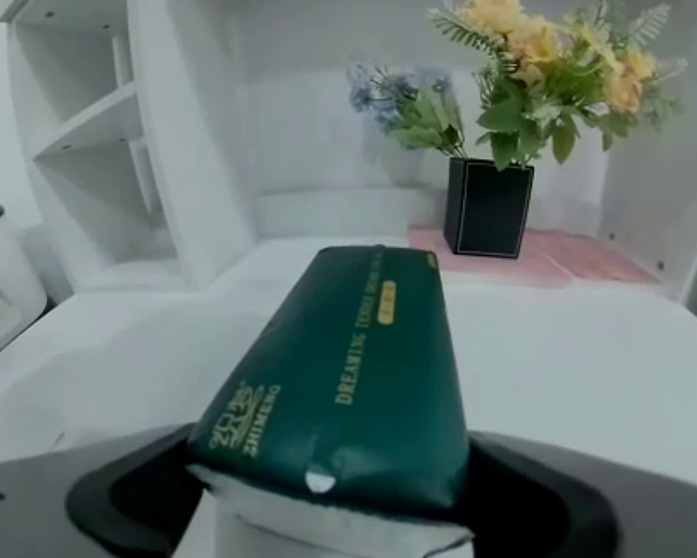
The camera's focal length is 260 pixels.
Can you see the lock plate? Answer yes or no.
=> no
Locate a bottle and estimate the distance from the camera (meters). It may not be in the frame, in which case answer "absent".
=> absent
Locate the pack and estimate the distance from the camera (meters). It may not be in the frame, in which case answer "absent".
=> [342, 368], 0.099 m
